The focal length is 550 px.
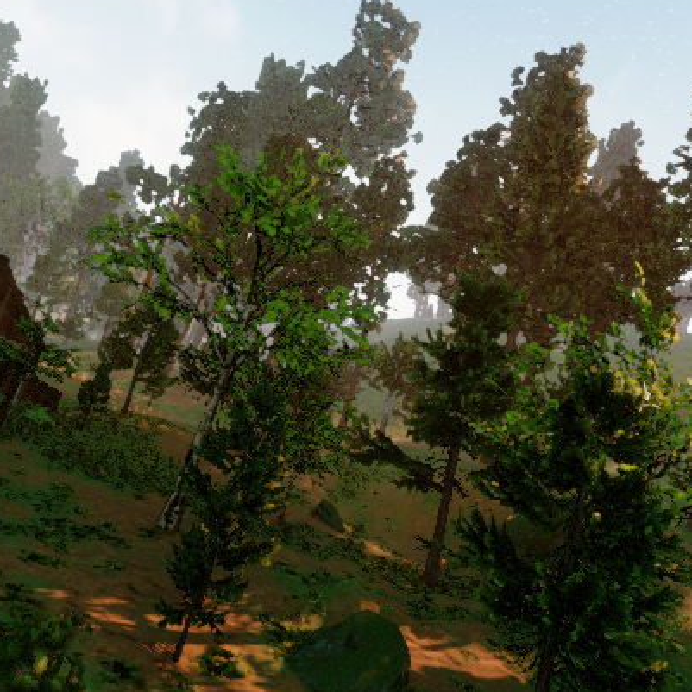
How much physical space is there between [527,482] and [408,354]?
39.6m

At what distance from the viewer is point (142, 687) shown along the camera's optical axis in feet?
36.1

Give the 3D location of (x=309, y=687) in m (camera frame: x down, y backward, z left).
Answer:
(7.66, -13.55, 0.93)

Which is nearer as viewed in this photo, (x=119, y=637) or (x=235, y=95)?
(x=119, y=637)

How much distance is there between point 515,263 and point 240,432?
35242mm

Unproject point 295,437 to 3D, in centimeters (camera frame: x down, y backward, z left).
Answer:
(349, -2230, 210)

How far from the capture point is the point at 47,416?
2578 centimetres

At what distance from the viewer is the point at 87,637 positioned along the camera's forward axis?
39.0 feet

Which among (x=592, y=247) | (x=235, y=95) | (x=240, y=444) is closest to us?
(x=240, y=444)

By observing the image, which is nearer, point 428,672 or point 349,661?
point 349,661

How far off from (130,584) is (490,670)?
10836 millimetres

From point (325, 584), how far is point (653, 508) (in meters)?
10.6

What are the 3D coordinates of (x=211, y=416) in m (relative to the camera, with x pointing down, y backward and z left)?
(2.49, -20.16, 5.00)

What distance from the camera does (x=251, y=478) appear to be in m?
15.0

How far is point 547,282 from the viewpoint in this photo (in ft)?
144

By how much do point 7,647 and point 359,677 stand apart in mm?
7662

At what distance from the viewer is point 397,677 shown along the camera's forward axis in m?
14.0

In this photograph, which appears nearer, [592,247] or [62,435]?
[62,435]

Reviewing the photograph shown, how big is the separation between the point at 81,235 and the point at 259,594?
70.3 meters

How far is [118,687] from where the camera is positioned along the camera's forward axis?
10.7 meters

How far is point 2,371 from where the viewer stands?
19251 millimetres

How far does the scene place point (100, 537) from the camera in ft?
56.4

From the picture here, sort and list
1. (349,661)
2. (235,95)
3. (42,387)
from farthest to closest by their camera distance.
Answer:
(235,95)
(42,387)
(349,661)
